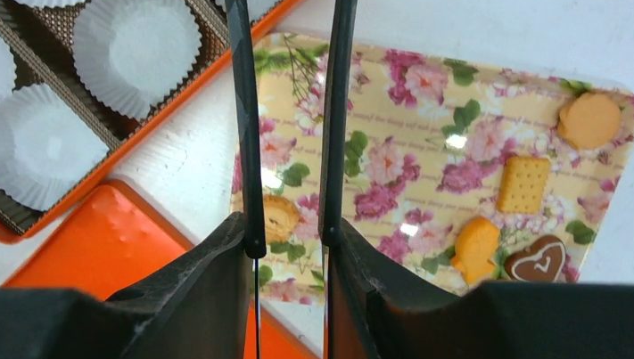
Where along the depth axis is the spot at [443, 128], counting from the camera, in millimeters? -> 304 mm
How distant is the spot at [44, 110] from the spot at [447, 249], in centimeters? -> 34.1 cm
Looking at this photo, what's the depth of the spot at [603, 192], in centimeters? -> 31.9 cm
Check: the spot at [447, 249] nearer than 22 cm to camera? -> no
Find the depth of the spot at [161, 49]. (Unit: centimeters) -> 27.0 cm
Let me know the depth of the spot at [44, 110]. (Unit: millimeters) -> 278 mm
